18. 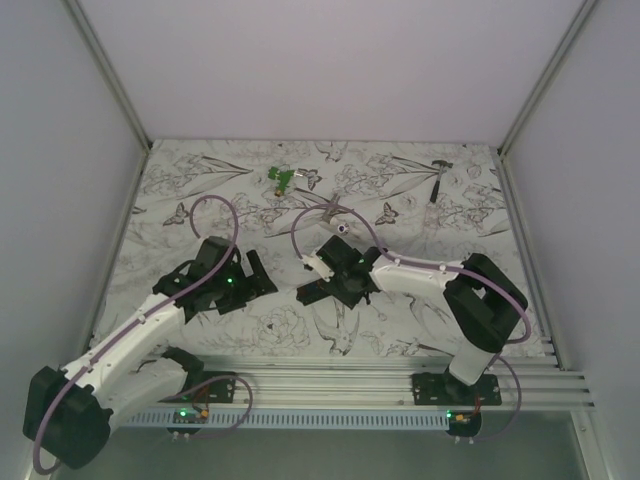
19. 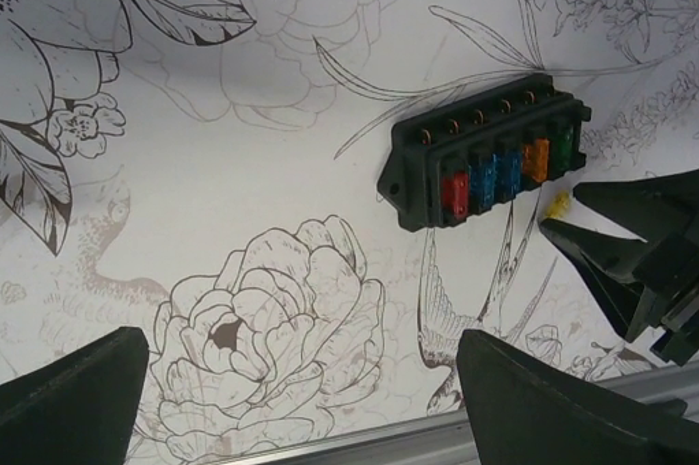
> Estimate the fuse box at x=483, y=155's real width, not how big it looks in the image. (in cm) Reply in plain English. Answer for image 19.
The true width of the fuse box at x=483, y=155 is 5.1 cm.
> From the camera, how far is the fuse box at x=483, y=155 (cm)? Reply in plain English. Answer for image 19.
Along the camera's viewing axis, the fuse box at x=483, y=155 is 22.4 cm out.
